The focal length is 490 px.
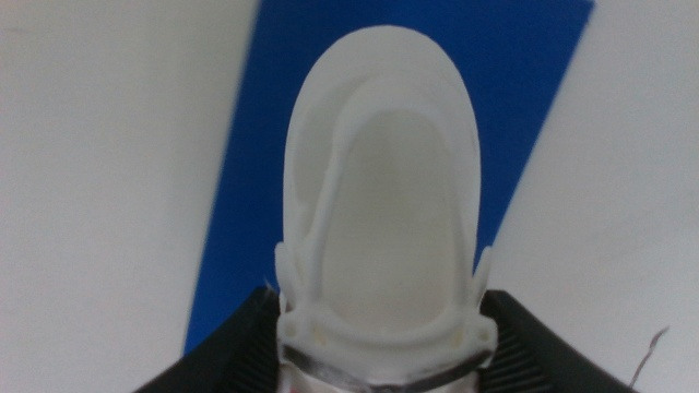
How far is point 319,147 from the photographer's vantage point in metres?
0.175

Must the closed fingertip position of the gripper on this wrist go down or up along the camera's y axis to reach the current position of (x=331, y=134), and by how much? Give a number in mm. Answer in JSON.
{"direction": "up", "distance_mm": 53}

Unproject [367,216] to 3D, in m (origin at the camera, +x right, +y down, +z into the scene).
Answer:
(0.006, 0.007, 0.168)

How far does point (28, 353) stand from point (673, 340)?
25.9cm

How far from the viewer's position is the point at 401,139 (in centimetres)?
16.6

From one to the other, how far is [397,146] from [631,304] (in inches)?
4.30

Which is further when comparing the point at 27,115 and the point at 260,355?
the point at 27,115

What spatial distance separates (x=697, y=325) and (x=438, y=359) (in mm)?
134

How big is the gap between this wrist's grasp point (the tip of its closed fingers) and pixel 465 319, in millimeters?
27

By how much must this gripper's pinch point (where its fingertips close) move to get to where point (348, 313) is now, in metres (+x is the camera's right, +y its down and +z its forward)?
(-0.007, 0.005, 0.035)

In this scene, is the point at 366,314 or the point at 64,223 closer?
the point at 366,314

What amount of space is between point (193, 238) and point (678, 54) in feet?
0.596

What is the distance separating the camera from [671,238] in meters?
0.178

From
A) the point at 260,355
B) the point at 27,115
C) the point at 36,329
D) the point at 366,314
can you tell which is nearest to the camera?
the point at 260,355

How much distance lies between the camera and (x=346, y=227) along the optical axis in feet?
0.554

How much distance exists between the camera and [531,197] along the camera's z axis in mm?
181

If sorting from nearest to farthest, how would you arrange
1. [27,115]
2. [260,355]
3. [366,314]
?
[260,355]
[366,314]
[27,115]

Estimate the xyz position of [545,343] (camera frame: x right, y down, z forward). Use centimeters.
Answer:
(3.6, 2.7, 9.1)

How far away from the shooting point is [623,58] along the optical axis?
0.163m

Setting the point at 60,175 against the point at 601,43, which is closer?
the point at 601,43

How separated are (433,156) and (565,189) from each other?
5.1cm

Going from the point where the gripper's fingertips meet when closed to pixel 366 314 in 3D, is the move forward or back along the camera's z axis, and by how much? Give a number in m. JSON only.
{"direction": "forward", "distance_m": 0.034}

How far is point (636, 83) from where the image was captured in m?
0.165

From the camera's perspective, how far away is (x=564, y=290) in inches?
7.43

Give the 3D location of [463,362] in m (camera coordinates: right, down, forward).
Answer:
(0.026, 0.038, 0.112)

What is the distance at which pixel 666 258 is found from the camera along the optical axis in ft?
0.593

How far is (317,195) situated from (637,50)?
0.117 metres
